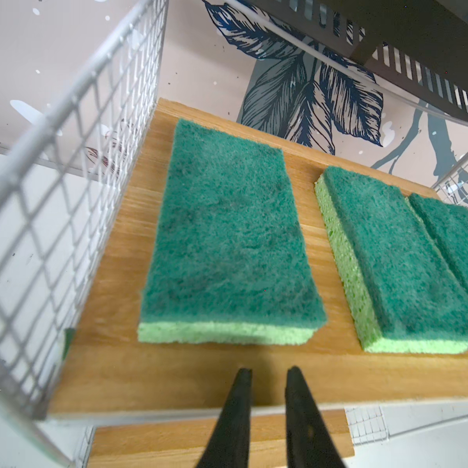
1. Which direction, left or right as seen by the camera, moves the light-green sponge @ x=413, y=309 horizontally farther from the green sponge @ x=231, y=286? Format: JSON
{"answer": "right"}
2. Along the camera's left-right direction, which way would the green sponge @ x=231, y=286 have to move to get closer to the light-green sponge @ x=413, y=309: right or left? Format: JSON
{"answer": "right"}
